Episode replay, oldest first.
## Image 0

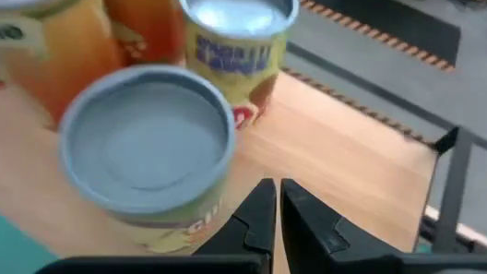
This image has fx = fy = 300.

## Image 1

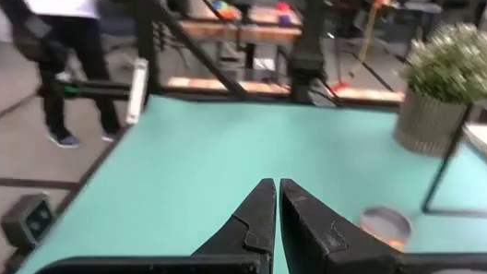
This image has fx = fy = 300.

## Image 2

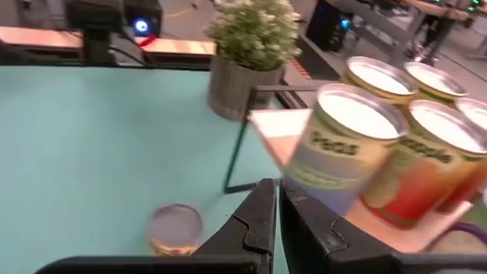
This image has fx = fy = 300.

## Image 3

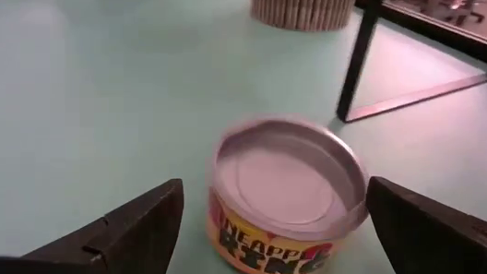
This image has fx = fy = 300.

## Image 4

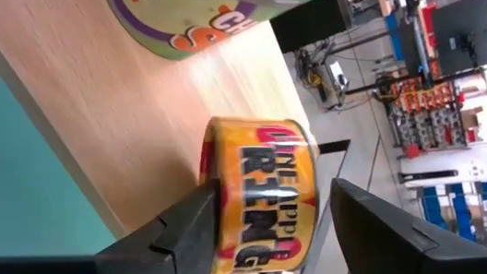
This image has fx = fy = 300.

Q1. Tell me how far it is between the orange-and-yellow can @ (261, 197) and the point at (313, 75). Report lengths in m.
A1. 2.986 meters.

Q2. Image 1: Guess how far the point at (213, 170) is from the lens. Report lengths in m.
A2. 0.503 meters.

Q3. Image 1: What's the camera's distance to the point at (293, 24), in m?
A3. 1.816 meters.

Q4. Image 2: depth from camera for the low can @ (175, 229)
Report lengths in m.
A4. 0.350 meters.

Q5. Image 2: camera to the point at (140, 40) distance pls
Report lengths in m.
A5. 0.720 meters.

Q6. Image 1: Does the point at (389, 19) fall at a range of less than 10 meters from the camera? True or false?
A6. True.

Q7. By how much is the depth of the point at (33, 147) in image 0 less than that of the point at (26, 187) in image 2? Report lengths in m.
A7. 0.178 meters.

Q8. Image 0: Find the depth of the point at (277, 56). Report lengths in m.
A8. 0.173 meters.

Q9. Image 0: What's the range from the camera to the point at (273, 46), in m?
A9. 0.159 meters.

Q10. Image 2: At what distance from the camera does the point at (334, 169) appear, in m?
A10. 0.217 meters.

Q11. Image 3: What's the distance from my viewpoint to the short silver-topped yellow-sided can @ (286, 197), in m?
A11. 0.115 meters.

